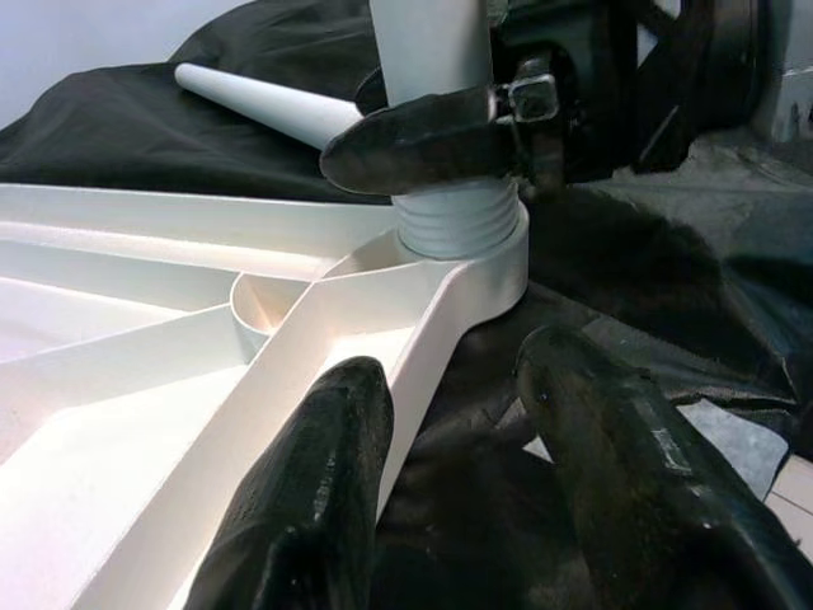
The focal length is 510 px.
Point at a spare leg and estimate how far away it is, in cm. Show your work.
Position in the image: (262, 103)
Edges: (262, 124), (271, 83)
Size in pixels = √((271 - 262)² + (124 - 83)²) = 42 px
True size ≈ 2.9 cm
Distance from the camera = focal length × true size / size in pixels = 510 × 2.9 / 42 = 35.2 cm
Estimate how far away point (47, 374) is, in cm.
20.2
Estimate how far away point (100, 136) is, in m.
0.392
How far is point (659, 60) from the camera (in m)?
0.128
